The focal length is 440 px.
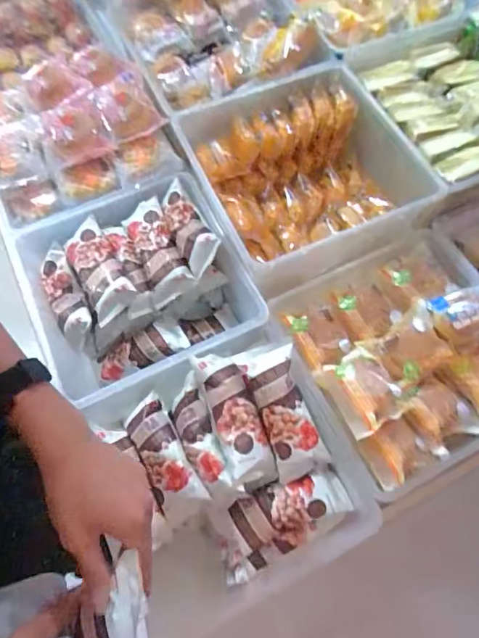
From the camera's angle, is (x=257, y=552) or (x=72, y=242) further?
(x=72, y=242)

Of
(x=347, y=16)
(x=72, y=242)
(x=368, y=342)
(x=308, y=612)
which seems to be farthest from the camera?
(x=308, y=612)

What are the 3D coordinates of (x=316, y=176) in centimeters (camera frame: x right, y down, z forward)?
(12.4, -22.8, 70.8)

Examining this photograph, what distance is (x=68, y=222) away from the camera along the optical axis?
68.2cm

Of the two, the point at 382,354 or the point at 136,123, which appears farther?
the point at 136,123

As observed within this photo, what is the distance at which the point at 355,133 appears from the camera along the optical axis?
2.198 ft

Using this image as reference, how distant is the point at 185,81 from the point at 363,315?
470mm

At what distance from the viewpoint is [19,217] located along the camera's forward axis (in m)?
0.690

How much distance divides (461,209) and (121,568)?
2.061ft

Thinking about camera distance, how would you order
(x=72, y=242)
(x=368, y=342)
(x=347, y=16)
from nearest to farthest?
(x=368, y=342) < (x=72, y=242) < (x=347, y=16)

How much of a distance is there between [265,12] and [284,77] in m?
0.179

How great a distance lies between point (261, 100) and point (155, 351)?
1.365 feet

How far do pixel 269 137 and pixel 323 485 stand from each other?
19.53 inches

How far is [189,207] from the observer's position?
66.8 cm

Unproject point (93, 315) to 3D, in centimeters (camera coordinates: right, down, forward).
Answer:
(-21.4, -0.5, 64.7)

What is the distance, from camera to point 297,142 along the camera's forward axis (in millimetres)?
677

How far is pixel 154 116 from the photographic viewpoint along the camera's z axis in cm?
69.7

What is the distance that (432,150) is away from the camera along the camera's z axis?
2.013 feet

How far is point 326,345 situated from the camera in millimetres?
612

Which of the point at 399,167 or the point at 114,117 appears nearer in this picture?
the point at 399,167

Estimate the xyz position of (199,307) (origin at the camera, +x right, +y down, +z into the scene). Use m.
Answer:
(-0.064, -0.019, 0.717)

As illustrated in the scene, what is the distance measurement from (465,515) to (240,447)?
95.9cm

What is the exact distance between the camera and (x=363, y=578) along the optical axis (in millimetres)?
1222
